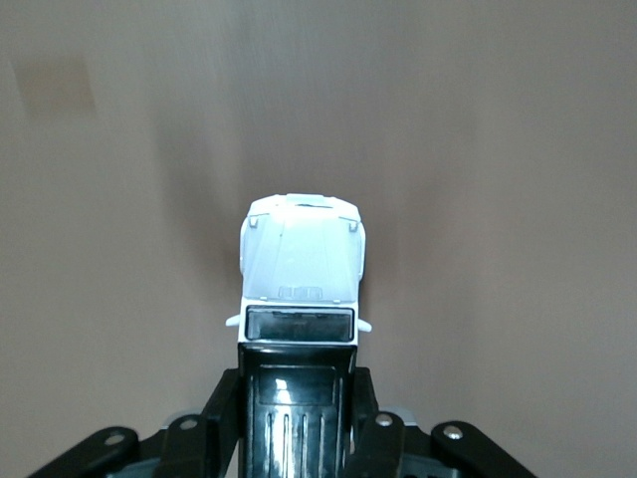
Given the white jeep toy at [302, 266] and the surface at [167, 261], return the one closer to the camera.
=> The white jeep toy at [302, 266], by the look of it.
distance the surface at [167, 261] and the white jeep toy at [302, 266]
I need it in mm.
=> Best guess: 70 mm.
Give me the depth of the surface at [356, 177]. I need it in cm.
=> Its depth is about 17.3 cm.
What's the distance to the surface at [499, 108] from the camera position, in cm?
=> Estimated at 17.0 cm.
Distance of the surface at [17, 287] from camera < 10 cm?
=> No
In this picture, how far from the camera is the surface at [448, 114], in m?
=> 0.169 m from the camera.
